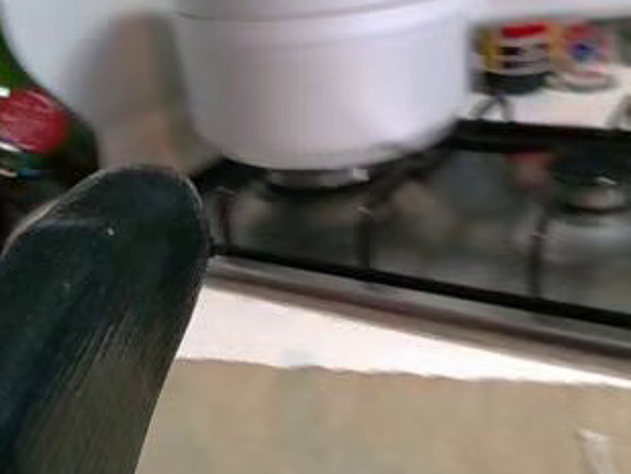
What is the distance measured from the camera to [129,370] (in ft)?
0.261

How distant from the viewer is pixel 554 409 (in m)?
0.351

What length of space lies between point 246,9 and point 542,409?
268 millimetres

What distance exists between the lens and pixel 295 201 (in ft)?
1.829

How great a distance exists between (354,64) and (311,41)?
0.092ft

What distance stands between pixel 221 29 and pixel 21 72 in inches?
4.38

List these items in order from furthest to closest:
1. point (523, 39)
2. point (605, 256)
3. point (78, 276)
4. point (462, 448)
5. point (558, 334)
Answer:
point (523, 39), point (605, 256), point (558, 334), point (462, 448), point (78, 276)

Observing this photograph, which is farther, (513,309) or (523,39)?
(523,39)

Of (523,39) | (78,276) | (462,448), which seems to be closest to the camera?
(78,276)

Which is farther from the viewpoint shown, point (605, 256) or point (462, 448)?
point (605, 256)

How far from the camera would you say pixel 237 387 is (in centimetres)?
39.9

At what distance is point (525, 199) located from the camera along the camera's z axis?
1.706 feet

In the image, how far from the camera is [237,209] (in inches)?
22.10

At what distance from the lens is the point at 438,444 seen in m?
0.344

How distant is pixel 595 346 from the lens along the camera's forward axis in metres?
0.380

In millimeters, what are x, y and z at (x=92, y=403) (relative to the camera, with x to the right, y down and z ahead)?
(-18, 13, 71)

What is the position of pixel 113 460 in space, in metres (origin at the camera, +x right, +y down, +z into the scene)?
(-0.018, 0.020, 0.079)

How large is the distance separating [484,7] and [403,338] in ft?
0.779

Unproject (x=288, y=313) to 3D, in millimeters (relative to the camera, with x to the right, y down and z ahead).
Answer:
(-13, 41, 457)

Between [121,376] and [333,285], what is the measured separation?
0.378m

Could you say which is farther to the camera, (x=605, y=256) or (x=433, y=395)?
(x=605, y=256)

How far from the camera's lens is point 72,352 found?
0.067 m

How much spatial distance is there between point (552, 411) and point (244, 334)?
0.547 feet
